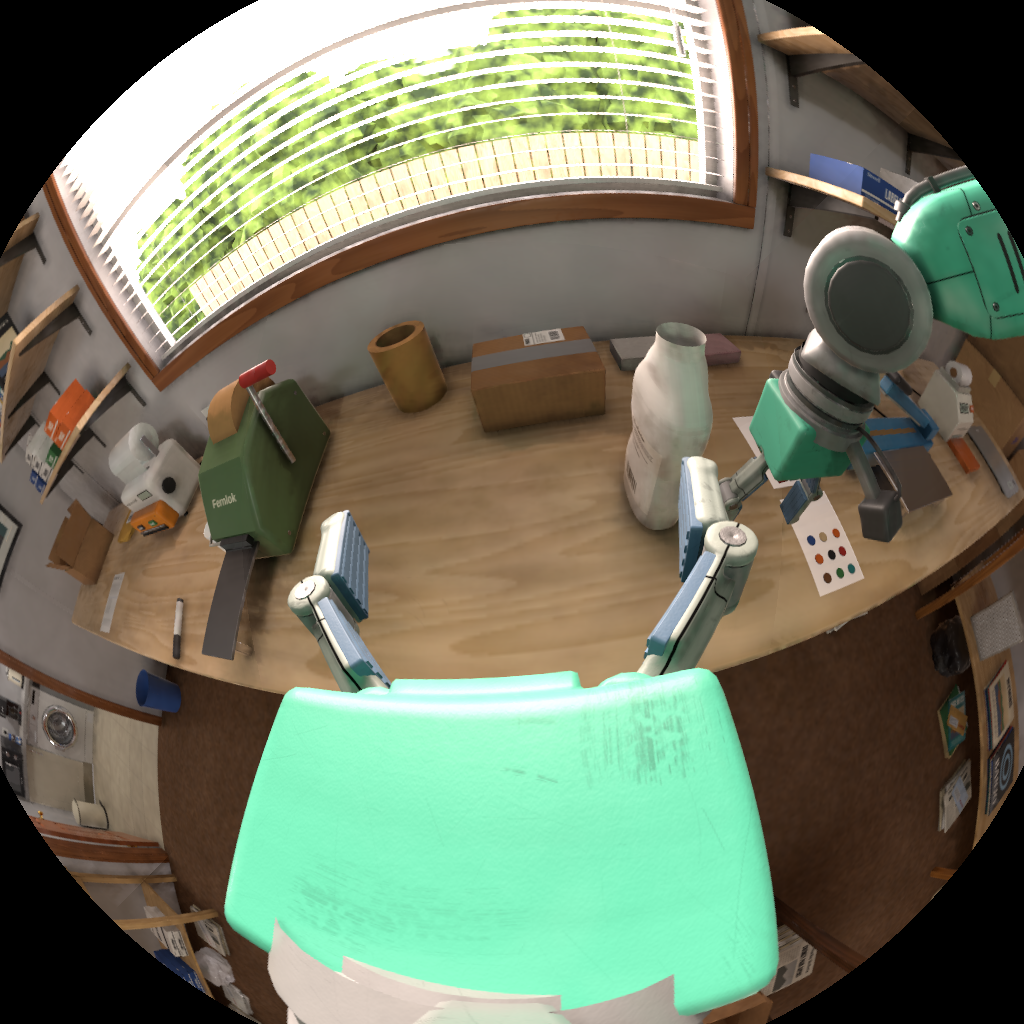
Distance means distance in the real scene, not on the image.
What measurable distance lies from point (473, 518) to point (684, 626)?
1.354 ft

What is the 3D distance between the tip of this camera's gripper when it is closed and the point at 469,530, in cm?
33.3

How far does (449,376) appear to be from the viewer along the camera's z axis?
26.42 inches

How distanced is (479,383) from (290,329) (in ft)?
1.584

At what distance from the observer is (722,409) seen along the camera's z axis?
497mm

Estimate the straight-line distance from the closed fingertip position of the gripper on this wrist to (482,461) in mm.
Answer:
401

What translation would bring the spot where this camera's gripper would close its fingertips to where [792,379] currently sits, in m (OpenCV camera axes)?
(0.168, -0.078, 0.020)

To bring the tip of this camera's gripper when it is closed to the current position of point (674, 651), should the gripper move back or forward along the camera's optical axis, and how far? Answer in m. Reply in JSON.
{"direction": "back", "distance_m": 0.068}

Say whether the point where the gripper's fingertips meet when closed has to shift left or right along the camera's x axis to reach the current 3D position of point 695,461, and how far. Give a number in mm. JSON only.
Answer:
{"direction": "right", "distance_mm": 63}

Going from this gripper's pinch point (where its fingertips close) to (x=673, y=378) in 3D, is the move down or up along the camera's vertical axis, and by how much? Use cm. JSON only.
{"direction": "up", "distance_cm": 10.9}

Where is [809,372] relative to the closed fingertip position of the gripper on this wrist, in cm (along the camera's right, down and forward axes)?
(17.0, -7.8, 0.6)

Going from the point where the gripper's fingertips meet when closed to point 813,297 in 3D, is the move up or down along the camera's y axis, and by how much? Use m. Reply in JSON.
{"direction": "up", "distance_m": 0.100}

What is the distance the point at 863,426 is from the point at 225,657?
0.698 metres

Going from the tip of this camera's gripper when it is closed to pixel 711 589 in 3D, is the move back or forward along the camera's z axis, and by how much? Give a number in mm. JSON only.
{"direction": "back", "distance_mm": 61}

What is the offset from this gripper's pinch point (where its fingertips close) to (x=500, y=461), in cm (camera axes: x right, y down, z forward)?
(-1.7, -7.4, 38.4)

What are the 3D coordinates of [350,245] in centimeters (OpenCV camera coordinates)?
(-31.6, -52.1, 47.9)

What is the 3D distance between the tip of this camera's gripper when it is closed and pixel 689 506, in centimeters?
6.3

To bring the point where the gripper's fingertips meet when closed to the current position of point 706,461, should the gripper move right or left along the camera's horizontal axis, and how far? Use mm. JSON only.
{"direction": "right", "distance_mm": 68}

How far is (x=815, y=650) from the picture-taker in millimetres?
910

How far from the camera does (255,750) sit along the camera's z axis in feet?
3.407
